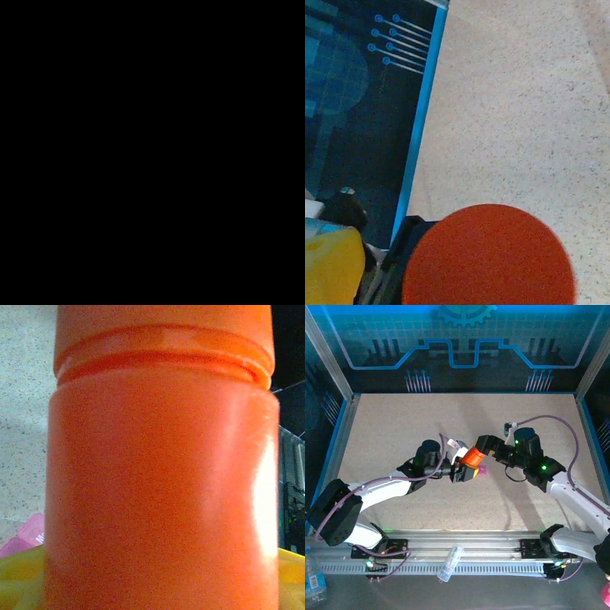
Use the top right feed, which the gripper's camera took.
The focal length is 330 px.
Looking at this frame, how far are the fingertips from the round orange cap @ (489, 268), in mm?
8 millimetres
